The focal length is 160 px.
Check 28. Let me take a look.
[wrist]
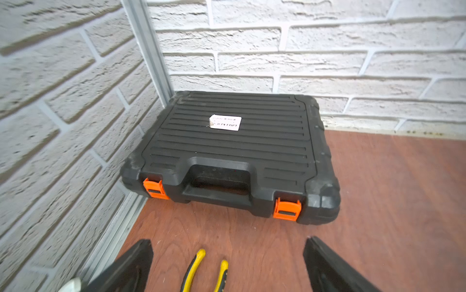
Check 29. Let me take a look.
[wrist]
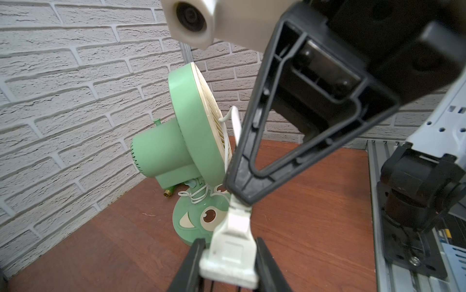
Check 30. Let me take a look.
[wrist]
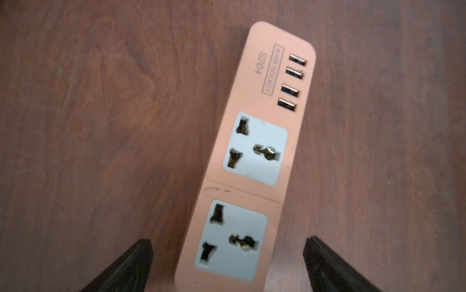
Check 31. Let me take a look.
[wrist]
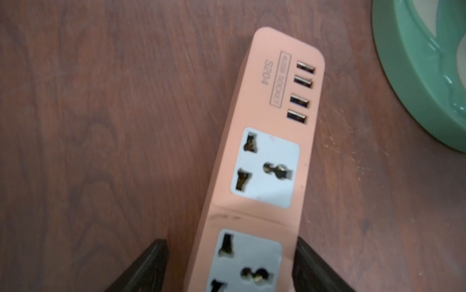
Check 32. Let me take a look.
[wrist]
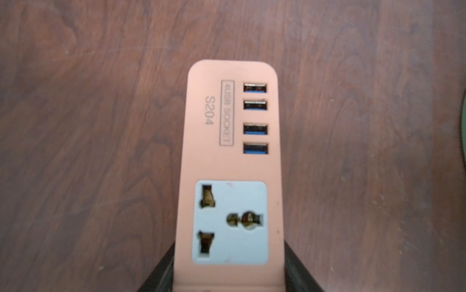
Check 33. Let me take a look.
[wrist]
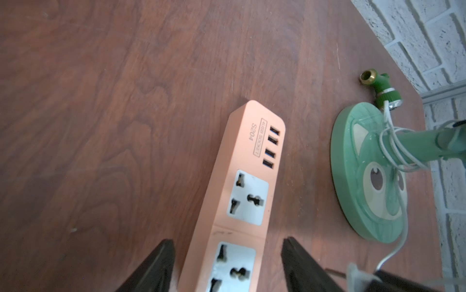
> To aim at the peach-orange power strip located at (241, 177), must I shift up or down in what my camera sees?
Up.
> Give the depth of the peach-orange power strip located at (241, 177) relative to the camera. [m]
About 0.125 m.
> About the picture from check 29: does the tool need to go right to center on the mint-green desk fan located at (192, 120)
No.
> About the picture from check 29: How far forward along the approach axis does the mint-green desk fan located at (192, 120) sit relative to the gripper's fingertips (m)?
About 0.158 m.
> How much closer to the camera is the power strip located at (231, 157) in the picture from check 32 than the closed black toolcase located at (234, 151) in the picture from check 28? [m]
0.208 m.
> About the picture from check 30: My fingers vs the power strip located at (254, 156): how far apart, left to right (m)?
Right by 0.014 m.
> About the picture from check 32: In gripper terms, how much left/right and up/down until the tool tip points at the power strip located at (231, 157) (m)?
Right by 0.000 m / up by 0.048 m.
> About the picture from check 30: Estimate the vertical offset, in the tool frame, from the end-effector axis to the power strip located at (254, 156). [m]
Up by 0.041 m.
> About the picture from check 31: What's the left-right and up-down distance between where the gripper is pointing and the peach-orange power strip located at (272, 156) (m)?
Right by 0.022 m / up by 0.046 m.
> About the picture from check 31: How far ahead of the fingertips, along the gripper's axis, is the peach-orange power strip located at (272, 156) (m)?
About 0.013 m.
